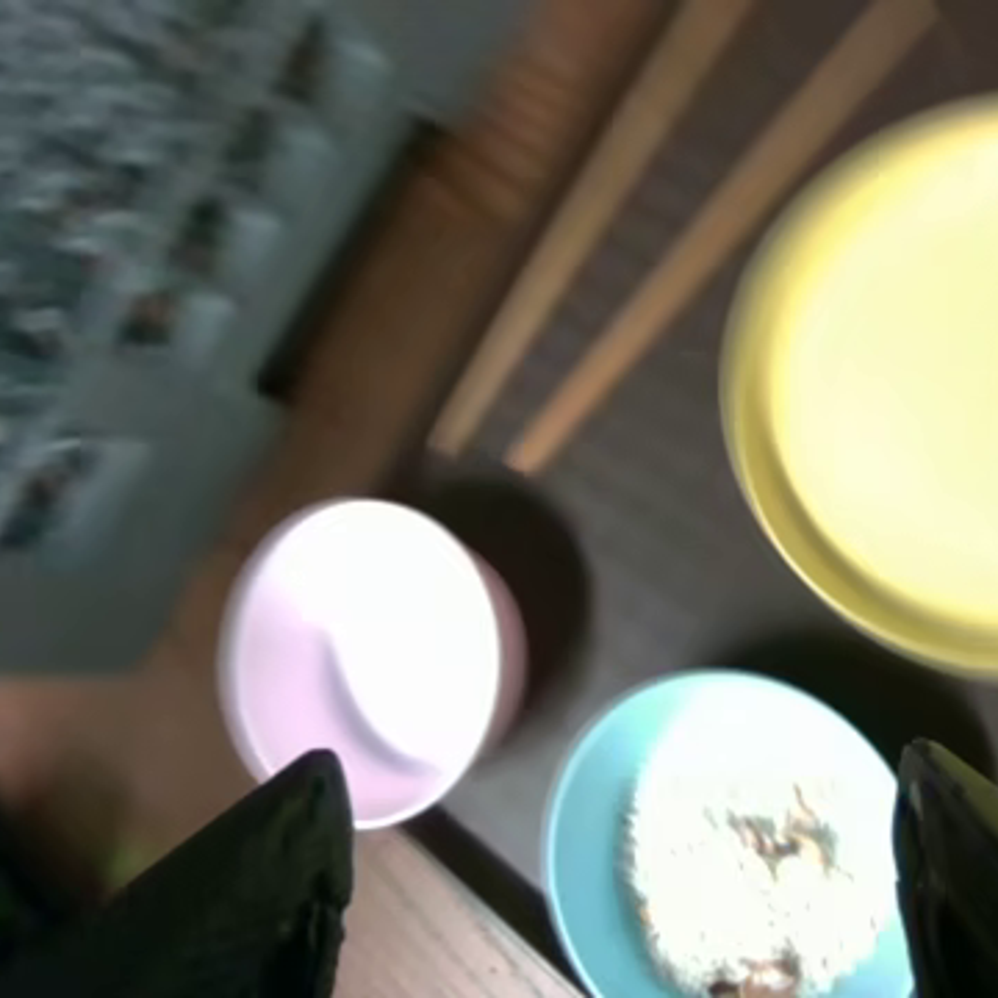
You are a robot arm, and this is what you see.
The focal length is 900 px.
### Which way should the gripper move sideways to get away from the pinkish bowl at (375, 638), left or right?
right

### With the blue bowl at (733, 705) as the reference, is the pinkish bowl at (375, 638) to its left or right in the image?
left

